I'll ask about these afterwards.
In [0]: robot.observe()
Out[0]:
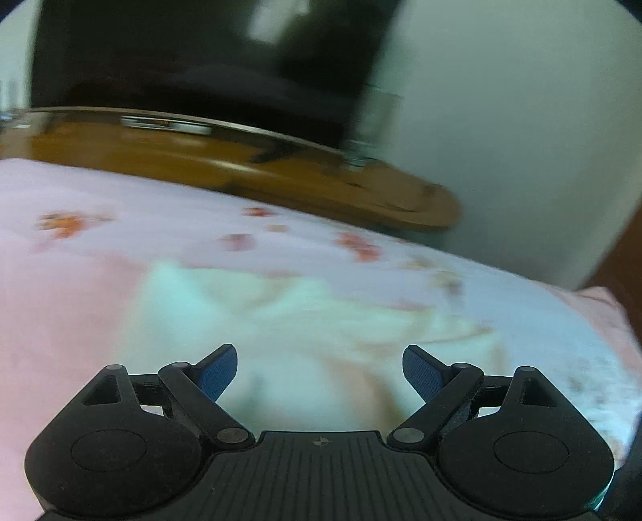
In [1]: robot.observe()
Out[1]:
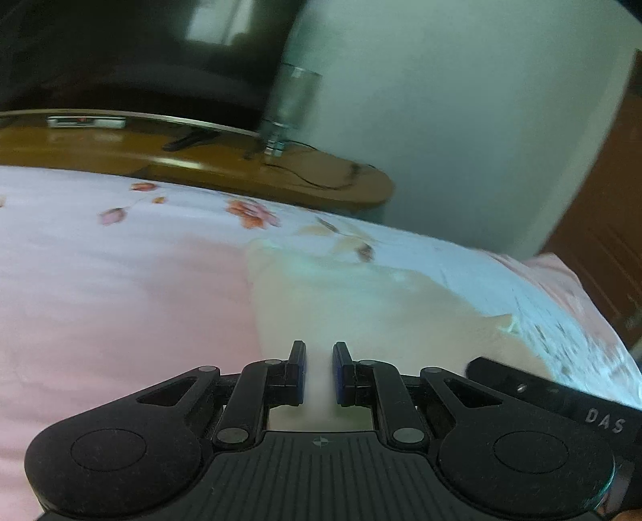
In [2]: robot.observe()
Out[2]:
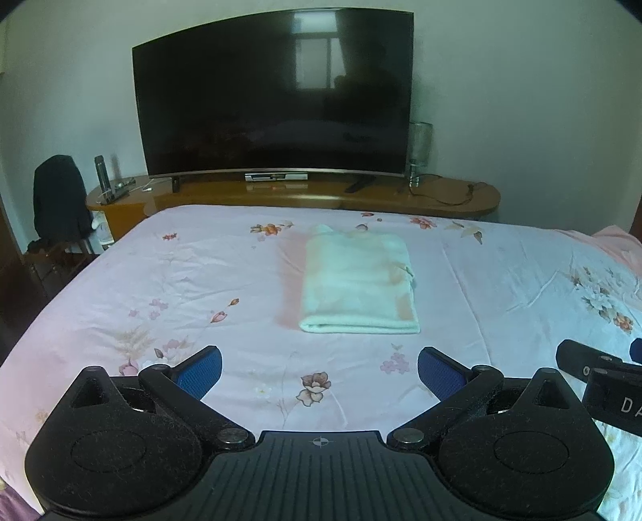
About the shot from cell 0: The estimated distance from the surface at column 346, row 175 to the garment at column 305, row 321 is 688 mm.
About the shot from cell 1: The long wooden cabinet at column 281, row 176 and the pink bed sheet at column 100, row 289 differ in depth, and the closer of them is the pink bed sheet.
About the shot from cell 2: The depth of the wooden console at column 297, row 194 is 1181 mm.
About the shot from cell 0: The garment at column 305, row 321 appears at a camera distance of 304 mm.
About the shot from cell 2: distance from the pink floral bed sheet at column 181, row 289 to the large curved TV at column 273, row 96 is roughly 911 mm
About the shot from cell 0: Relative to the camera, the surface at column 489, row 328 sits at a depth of 402 mm.
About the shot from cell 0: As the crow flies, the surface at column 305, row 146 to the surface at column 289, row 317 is 678 mm.
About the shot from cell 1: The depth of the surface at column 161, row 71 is 567 mm.
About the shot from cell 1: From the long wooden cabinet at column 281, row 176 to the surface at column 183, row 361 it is 630 mm.
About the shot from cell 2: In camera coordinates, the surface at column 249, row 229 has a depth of 721 mm.
